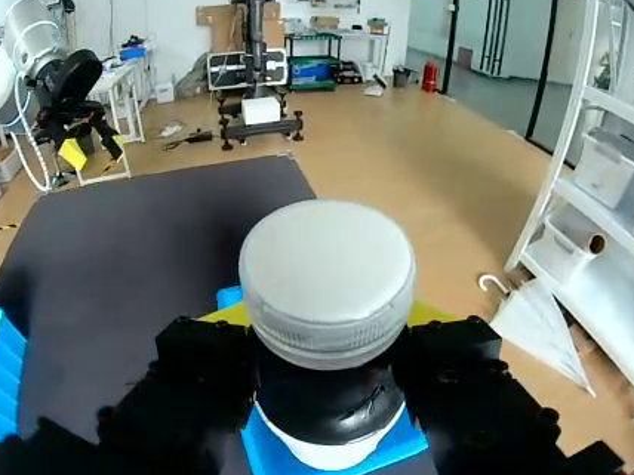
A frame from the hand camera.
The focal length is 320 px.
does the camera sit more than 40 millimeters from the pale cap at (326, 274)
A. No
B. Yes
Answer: B
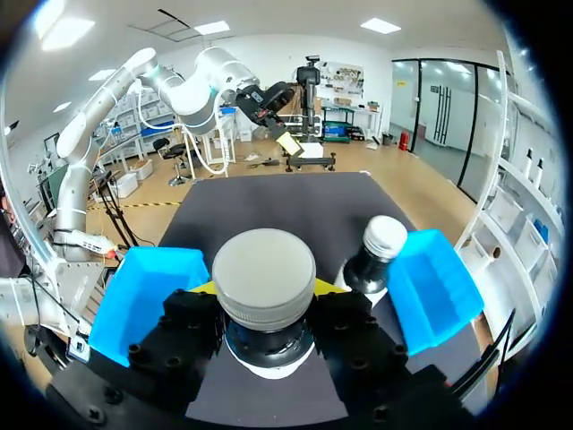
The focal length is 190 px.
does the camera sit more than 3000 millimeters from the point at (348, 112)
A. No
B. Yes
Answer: B
